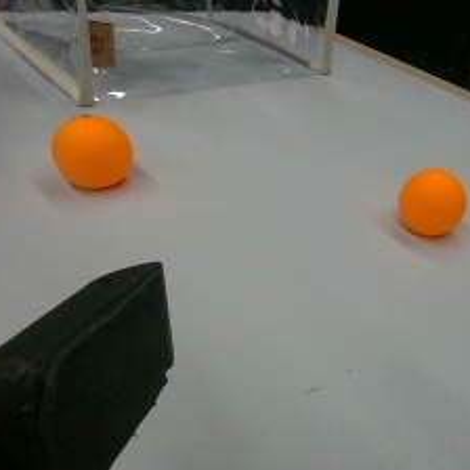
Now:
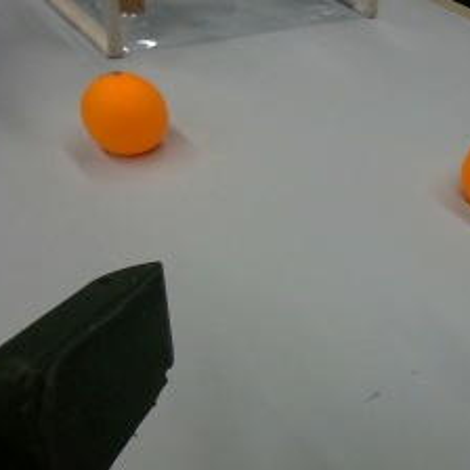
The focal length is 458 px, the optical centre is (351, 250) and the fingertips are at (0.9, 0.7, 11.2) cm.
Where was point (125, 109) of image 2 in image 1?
[92, 147]
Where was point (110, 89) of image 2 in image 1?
[79, 129]
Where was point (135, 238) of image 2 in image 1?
[97, 259]
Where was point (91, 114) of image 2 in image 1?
[60, 151]
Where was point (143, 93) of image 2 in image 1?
[110, 133]
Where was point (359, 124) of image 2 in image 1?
[309, 164]
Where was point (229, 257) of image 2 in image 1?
[184, 274]
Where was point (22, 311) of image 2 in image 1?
out of view
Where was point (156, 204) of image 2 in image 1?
[118, 230]
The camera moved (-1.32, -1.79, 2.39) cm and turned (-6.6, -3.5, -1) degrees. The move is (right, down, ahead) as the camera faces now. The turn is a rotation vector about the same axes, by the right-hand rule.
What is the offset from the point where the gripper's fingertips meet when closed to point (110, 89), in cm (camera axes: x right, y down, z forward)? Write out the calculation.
In image 1: (79, 129)
Lens distortion: small
Without the rotation = (79, 129) rotated by (6.6, 3.5, 1) degrees = (109, 71)
Parallax in y = 71 - 89 = -18 px
Pixels from centre = 71 - 250 = -179 px
Depth = (focal length · move down - pixels from centre · move ahead) / parallax = (458 · (-1.79) - (-179) · 2.39) / (-18) = (-819.82 - (-427.81)) / (-18) = -392.01 / (-18) = 21.8 cm
Right of the camera ≈ -11.6 cm
Down from the camera ≈ -7.8 cm
Offset = (right, down, depth) - fingertips = (-11.6, -7.8, 21.8) - (0.9, 0.7, 11.2) = (-12.5, -8.5, 10.6) cm
If I closed now, would that point be between the fingertips? no
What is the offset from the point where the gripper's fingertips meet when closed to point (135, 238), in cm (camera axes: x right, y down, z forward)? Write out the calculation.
In image 1: (97, 259)
Lens distortion: small
Without the rotation = (97, 259) rotated by (6.6, 3.5, 1) degrees = (132, 203)
Parallax in y = 203 - 238 = -35 px
Pixels from centre = 203 - 250 = -47 px
Depth = (focal length · move down - pixels from centre · move ahead) / parallax = (458 · (-1.79) - (-47) · 2.39) / (-35) = (-819.82 - (-112.33)) / (-35) = -707.49 / (-35) = 20.2 cm
Right of the camera = (x - centre x) · depth / focal length = (135 - 351) · 20.2 / 458 = -9.5 cm
Down from the camera = (y - centre y) · depth / focal length = (238 - 250) · 20.2 / 458 = -0.5 cm
Offset = (right, down, depth) - fingertips = (-9.5, -0.5, 20.2) - (0.9, 0.7, 11.2) = (-10.4, -1.2, 9.0) cm
If I closed now, would that point be between the fingertips? no
